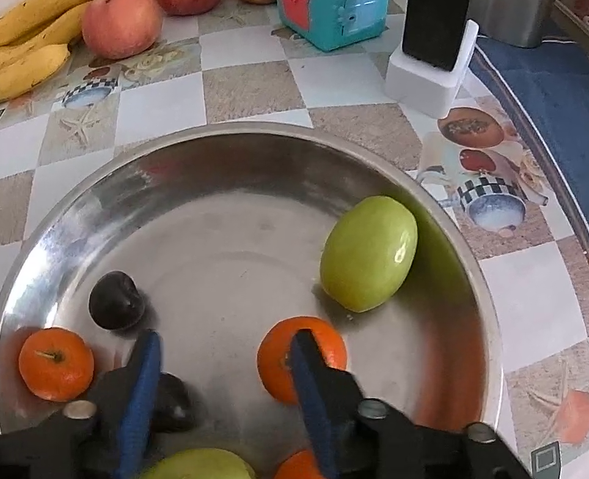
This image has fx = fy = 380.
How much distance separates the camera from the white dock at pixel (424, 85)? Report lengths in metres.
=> 0.222
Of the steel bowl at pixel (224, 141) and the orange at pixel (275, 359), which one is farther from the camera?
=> steel bowl
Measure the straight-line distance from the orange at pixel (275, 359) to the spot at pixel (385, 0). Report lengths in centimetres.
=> 27.1
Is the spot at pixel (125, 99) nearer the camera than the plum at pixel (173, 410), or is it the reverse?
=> plum at pixel (173, 410)
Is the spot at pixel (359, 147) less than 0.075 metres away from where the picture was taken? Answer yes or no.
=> No
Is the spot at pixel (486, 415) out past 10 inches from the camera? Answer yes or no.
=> No
